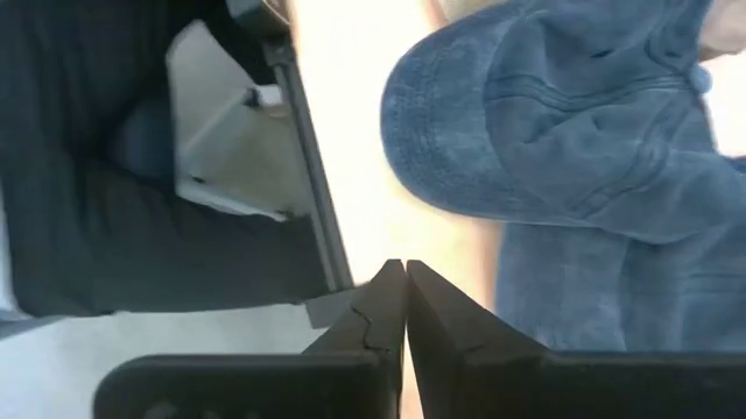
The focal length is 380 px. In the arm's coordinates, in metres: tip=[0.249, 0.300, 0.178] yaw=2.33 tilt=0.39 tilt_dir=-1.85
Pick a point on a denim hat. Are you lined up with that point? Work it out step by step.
Denim hat: at (548, 151)
Where the gripper would land: (433, 229)
Offset right in the image ≈ 0.061 m
Offset up in the image ≈ 0.047 m
Image right, in the arm's axes = (cos(yaw), sin(yaw)) = (cos(2.33), sin(2.33)) = (-0.688, 0.725)
Image up, in the arm's axes = (-sin(yaw), cos(yaw)) = (-0.725, -0.688)
Move = offset right × image right + offset up × image up = 0.061 × (-0.688, 0.725) + 0.047 × (-0.725, -0.688) = (-0.076, 0.012) m
Goal = tip + move = (0.249, 0.300) + (-0.076, 0.012) = (0.173, 0.312) m
Distance to move = √((-0.076)² + 0.012²) = 0.077 m
Lined up (within 0.02 m)? 0.077 ≥ 0.02, so no
